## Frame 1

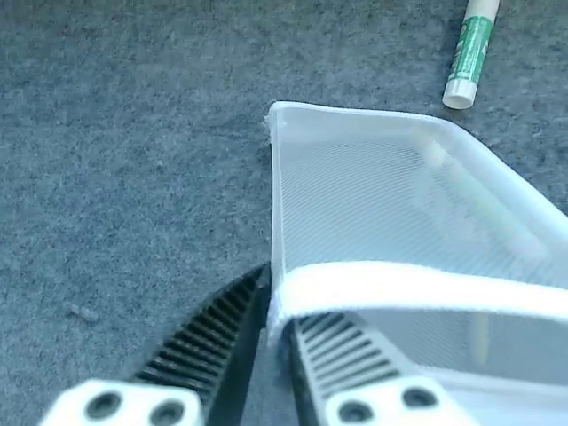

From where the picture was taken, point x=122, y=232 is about 306mm away.
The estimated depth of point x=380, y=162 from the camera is 239mm.
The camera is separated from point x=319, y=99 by 298mm.
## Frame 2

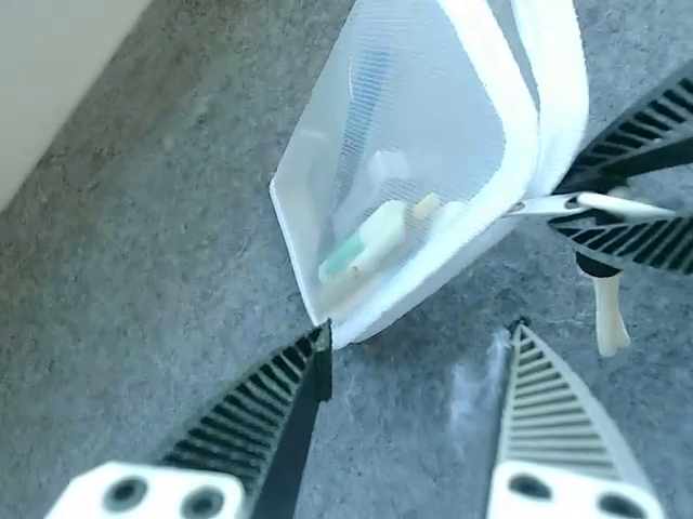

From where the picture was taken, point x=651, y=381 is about 246mm away.
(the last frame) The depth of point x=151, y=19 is 424mm.
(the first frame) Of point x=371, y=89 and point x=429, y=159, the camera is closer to point x=429, y=159.
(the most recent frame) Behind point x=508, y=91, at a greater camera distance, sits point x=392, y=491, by 149mm.
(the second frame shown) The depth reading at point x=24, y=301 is 407mm.
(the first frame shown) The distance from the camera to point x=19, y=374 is 298mm.
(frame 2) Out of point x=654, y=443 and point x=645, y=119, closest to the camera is point x=645, y=119.
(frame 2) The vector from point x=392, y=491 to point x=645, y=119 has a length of 231mm.
